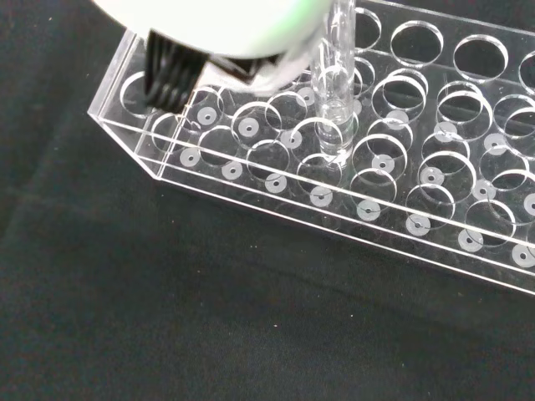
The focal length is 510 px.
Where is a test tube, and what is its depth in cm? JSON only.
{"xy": [333, 62], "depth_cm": 17.9}
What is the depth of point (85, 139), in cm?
28.1
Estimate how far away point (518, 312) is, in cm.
22.9
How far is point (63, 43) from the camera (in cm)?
30.3
